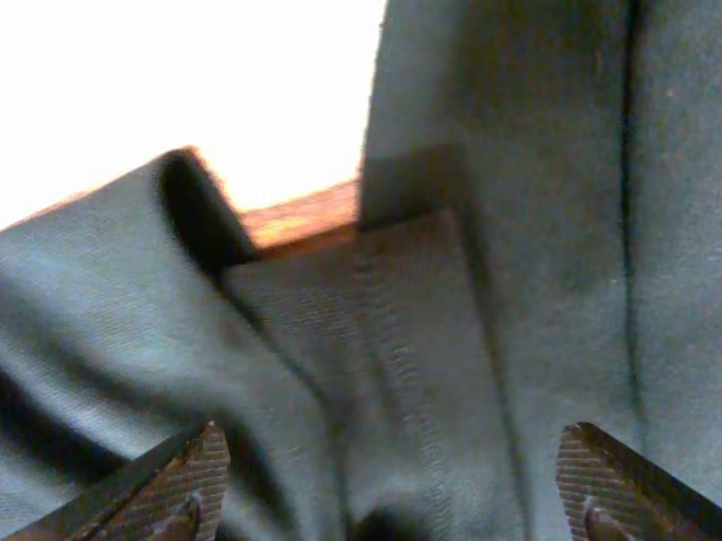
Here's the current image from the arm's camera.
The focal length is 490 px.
depth of point <430, 388>
Use inches. Roughly is fine. -> 5
How far from the camera would you say point <29, 154> is, in inches? Roughly is fine. -> 4
Range to point <29, 382>, in inches? Roughly is fine. -> 5
